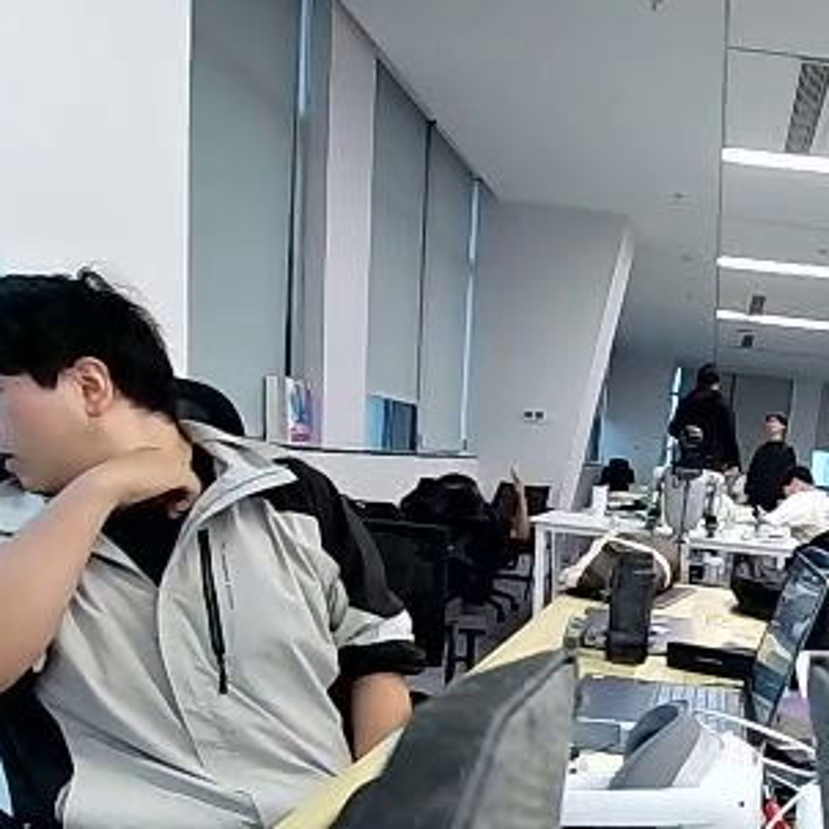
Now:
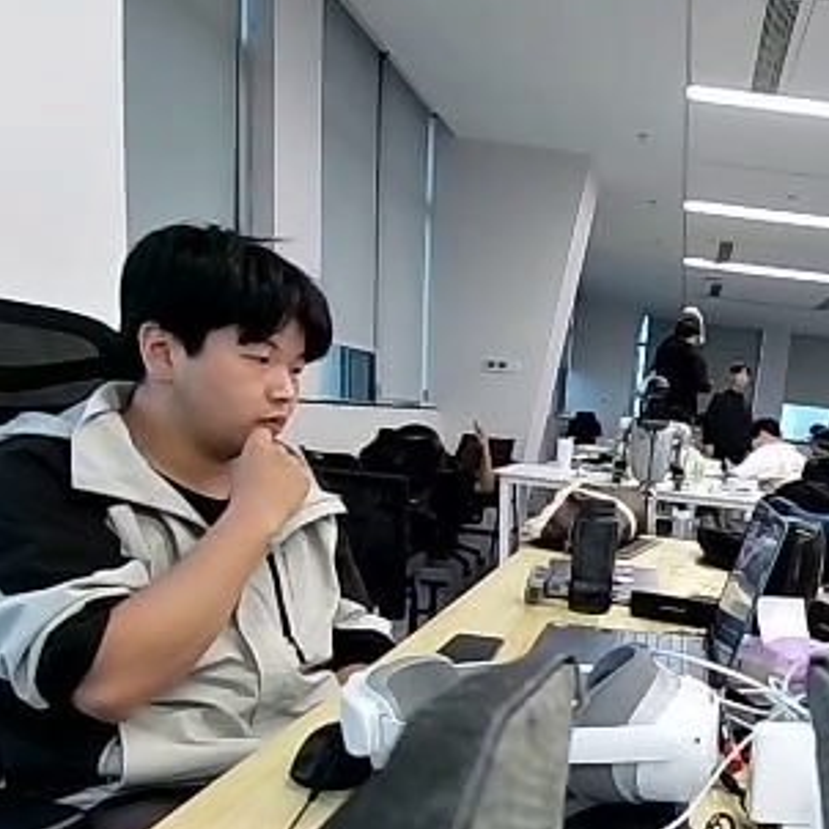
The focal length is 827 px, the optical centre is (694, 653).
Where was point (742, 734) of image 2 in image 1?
[785, 795]
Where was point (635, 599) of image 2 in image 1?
[671, 650]
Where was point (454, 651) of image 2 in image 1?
hidden
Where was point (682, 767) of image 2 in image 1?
out of view
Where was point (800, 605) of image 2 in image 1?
out of view
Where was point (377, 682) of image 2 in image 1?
hidden
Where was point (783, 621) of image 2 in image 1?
hidden
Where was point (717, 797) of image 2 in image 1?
out of view
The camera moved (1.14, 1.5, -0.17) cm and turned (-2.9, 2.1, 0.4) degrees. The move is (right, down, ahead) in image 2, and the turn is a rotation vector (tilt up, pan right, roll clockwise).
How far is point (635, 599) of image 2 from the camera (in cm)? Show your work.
Same point in image 1: (671, 650)
Lens distortion: small
With the camera's turn undone = (671, 650) rotated by (2.9, -2.1, -0.4) degrees = (640, 608)
Disparity in y = 608 - 599 = 9 px, too small to triangulate
Depth by eye ≈ 151.6 cm
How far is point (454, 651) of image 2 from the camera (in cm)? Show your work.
Same point in image 1: hidden, so can't triangulate
Depth by eye ≈ 113.8 cm
